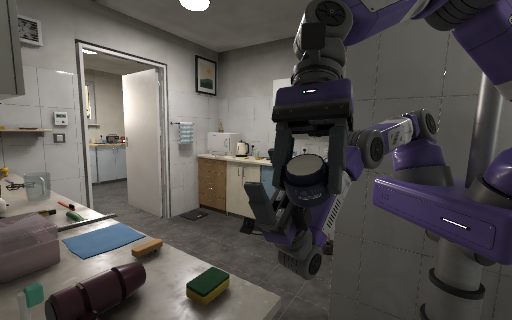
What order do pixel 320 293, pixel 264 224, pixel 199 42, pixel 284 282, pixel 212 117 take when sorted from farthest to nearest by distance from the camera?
pixel 212 117, pixel 199 42, pixel 284 282, pixel 320 293, pixel 264 224

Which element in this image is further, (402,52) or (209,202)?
(209,202)

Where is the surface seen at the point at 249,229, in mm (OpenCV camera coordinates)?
(-13, 135, 456)

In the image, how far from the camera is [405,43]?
1.032m

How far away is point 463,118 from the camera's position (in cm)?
94.9

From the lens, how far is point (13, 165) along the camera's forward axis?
193.5 cm

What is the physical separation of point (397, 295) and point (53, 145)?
2.830 meters

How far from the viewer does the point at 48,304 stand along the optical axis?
17.65 inches

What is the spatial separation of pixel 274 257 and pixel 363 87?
179.1 centimetres

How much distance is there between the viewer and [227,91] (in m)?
3.740

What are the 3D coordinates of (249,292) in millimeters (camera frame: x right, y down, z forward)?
(-16, 333, 591)

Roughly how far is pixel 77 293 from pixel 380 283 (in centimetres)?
126.3

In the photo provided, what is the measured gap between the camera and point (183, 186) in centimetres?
341.9

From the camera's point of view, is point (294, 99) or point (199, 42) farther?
point (199, 42)

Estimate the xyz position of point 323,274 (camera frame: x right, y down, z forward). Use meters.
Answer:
(0.590, 1.002, 2.058)

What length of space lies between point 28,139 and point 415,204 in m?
2.739

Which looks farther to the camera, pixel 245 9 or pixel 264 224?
pixel 245 9

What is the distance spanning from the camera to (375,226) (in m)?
1.169

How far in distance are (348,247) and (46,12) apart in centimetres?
297.7

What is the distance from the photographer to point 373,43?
109.9 centimetres

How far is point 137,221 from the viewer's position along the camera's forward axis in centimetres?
311.0

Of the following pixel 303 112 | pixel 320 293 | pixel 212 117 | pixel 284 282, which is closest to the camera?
pixel 303 112

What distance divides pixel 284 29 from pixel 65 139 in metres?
2.620
